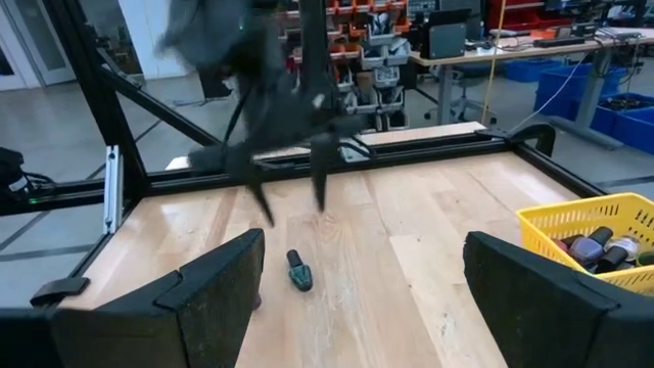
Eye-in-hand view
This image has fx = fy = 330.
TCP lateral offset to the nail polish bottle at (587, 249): 26.2 centimetres right
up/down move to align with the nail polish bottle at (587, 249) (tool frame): 12.9 centimetres down
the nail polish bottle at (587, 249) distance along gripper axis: 20.3 centimetres
